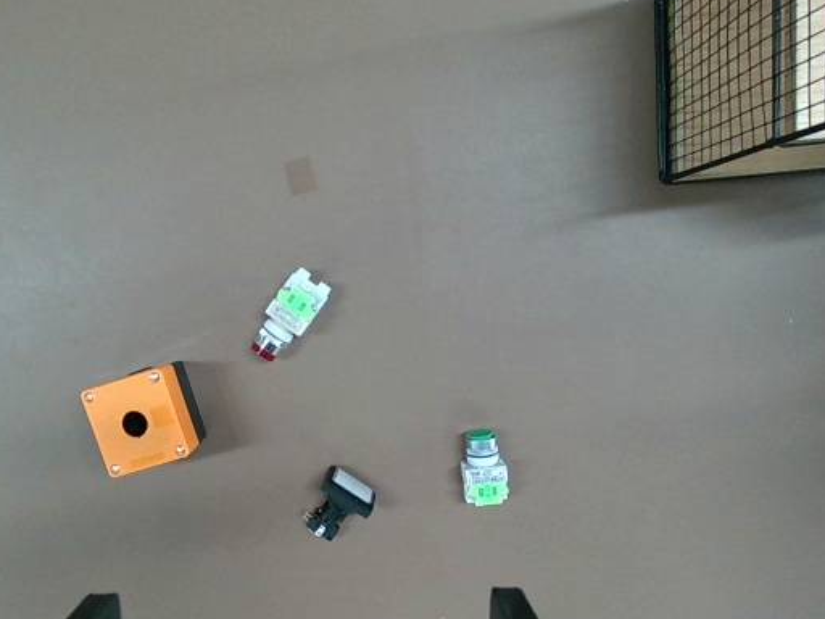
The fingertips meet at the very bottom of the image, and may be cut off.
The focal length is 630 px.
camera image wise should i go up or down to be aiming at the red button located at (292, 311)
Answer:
up
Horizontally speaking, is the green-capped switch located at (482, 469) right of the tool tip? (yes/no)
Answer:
yes
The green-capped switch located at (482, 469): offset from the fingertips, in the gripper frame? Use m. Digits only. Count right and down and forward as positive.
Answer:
[0.126, 0.060, 0.379]
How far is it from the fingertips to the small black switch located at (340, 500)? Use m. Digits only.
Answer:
0.390
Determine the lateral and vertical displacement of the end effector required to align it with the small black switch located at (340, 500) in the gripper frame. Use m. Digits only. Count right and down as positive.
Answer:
[0.001, 0.088]
